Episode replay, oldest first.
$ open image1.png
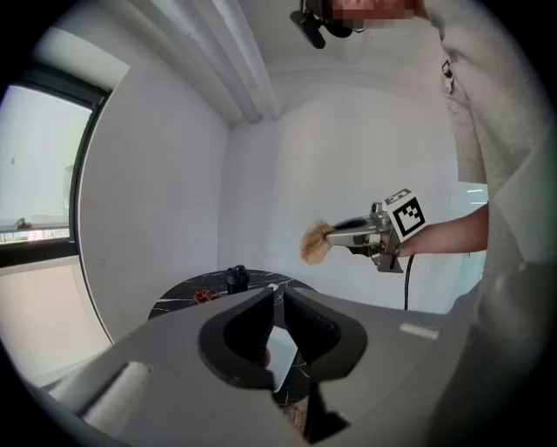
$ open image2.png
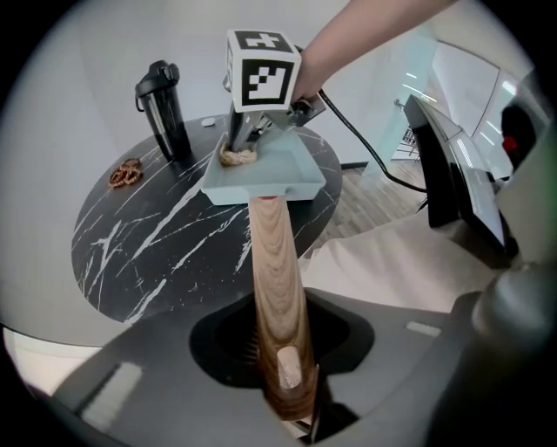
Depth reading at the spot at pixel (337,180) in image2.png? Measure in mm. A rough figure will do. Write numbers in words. two hundred twenty-seven millimetres
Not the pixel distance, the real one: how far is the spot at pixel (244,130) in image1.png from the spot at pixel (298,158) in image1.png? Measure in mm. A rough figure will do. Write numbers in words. six hundred eighty-eight millimetres
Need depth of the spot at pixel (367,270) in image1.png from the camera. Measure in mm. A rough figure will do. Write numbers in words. eight hundred thirty-three millimetres
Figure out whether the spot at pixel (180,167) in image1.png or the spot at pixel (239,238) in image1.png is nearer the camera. the spot at pixel (180,167) in image1.png
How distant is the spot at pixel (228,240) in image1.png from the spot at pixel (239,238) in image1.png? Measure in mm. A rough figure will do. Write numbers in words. one hundred nineteen millimetres
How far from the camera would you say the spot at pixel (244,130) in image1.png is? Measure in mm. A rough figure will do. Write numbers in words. one thousand one hundred sixty millimetres
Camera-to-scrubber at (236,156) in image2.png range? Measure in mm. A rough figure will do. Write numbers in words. two hundred twenty millimetres
